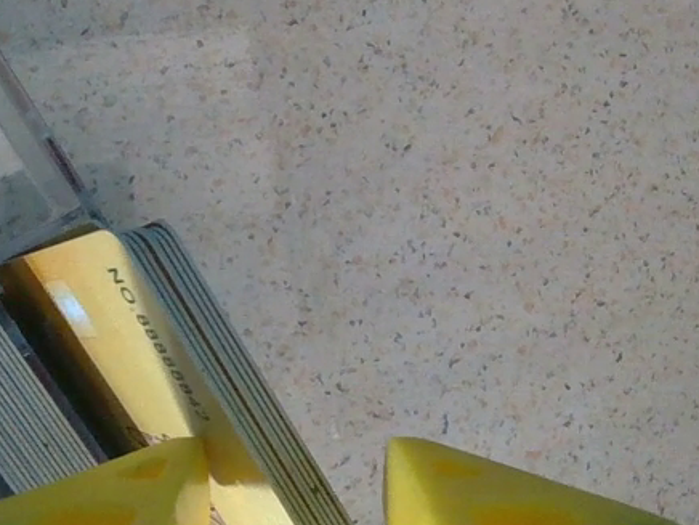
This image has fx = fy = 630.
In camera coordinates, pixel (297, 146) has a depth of 21.5 centimeters.
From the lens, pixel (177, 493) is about 7.2 centimeters away.
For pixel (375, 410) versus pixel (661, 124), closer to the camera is pixel (375, 410).
